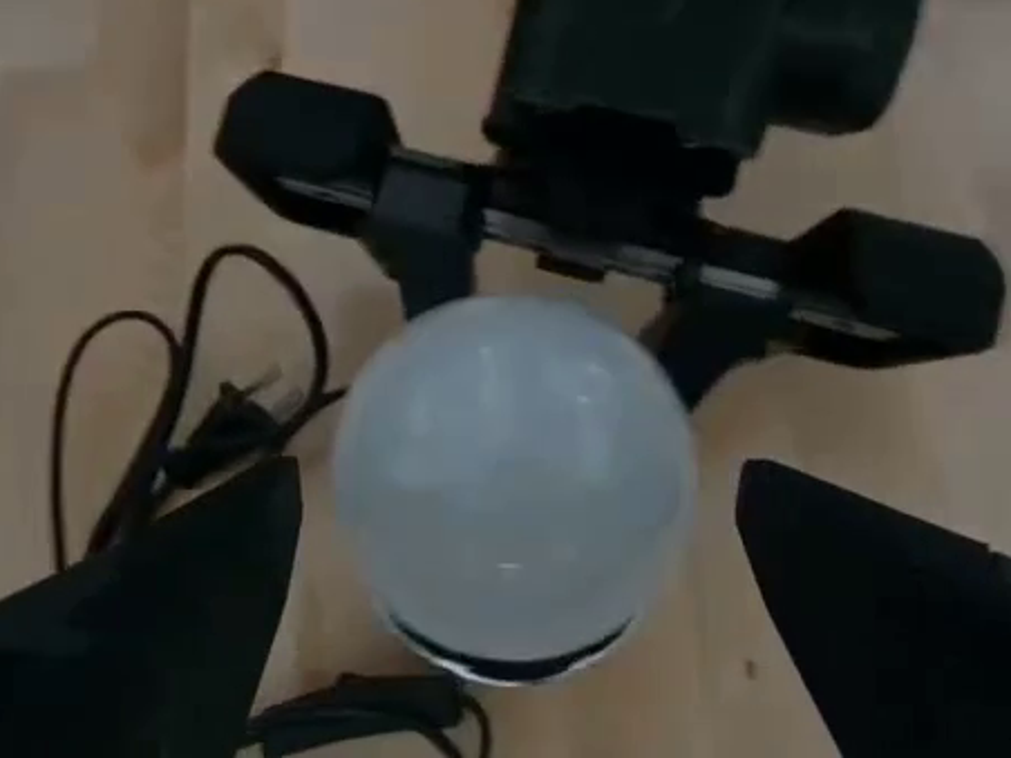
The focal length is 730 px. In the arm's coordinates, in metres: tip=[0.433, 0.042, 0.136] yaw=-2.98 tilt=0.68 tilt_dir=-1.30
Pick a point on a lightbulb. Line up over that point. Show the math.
Lightbulb: pixel (511, 490)
Spot straight below the gripper: (520, 483)
Gap right in the picture ≈ -0.001 m
Gap up in the picture ≈ -0.003 m
Picture right, in the arm's axes = (cos(yaw), sin(yaw)) = (cos(-2.98), sin(-2.98)) = (-0.987, -0.161)
Picture up, in the arm's axes = (-sin(yaw), cos(yaw)) = (0.161, -0.987)
Move = gap right × picture right + gap up × picture up = -0.001 × (-0.987, -0.161) + (-0.003) × (0.161, -0.987) = (0.001, 0.003) m
Goal = tip + move = (0.433, 0.042) + (0.001, 0.003) = (0.434, 0.045) m
Distance to move = √(0.001² + 0.003²) = 0.003 m
Lined up already (within 0.02 m)? 0.003 < 0.02, so yes
